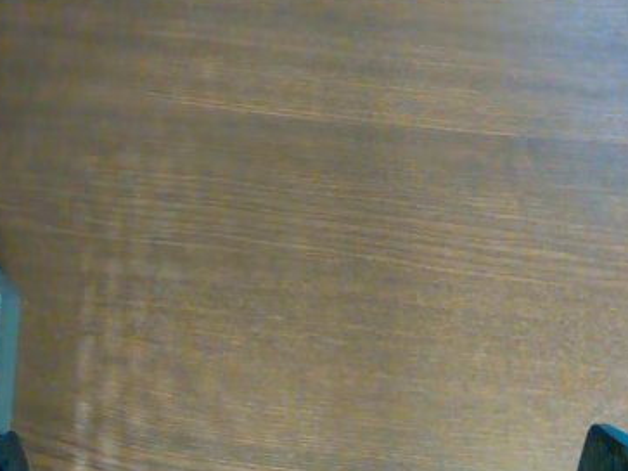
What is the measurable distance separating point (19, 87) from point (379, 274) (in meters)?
0.32

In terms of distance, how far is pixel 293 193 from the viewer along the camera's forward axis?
41.0 centimetres

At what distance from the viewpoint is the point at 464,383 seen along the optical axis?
14.46 inches

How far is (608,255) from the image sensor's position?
383mm

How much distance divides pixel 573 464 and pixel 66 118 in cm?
43.8

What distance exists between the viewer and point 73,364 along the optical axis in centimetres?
38.8

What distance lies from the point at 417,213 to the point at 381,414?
14.0 cm

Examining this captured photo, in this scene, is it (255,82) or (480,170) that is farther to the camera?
(255,82)

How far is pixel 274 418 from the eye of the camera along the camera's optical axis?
1.213 ft

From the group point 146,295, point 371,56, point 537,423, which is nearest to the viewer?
point 537,423

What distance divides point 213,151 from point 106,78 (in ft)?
0.36

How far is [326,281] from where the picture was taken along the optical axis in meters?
0.39

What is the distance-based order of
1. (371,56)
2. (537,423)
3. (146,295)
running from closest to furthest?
(537,423) → (146,295) → (371,56)

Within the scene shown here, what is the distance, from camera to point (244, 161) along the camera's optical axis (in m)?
0.42

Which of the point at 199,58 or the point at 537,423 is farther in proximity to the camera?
the point at 199,58

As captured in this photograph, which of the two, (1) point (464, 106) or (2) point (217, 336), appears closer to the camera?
(2) point (217, 336)

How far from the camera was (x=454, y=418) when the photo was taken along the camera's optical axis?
36.2 cm

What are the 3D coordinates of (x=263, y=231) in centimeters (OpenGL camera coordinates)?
(-3.6, 0.3, -40.4)

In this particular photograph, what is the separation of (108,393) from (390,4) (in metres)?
0.36

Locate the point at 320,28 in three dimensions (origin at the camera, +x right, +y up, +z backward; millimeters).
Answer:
(5, 160, -443)

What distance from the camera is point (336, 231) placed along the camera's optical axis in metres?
0.40

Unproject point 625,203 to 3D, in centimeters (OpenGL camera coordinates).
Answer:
(21.6, 2.2, -39.1)

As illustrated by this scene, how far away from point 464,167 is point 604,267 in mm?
117
